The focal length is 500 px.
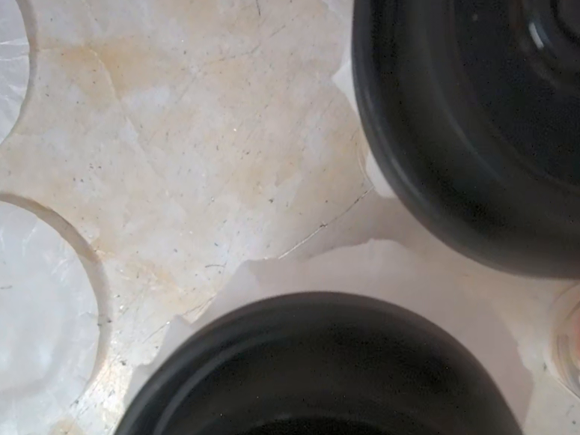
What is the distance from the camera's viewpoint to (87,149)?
0.275 m

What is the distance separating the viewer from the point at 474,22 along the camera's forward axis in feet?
0.287

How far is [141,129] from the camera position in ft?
0.900

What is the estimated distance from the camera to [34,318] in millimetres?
275

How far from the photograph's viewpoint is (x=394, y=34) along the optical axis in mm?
95

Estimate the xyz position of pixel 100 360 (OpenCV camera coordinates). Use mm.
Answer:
(-103, 74, 275)

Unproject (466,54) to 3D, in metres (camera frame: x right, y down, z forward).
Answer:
(0.031, -0.026, 0.088)

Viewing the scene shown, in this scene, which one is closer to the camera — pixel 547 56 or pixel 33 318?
pixel 547 56

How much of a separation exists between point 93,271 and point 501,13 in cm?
24.2

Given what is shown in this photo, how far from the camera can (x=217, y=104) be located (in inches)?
10.73

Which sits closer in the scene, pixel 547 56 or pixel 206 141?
pixel 547 56

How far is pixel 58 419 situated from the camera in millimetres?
276

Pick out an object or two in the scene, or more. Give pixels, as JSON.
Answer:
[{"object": "round black plastic lid", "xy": [290, 356]}]

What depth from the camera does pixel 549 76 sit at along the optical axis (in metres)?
0.087

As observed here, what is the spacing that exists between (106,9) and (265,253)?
143mm

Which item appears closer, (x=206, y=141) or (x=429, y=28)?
(x=429, y=28)

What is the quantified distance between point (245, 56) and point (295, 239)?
0.093 metres

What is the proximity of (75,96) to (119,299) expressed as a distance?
0.102 meters
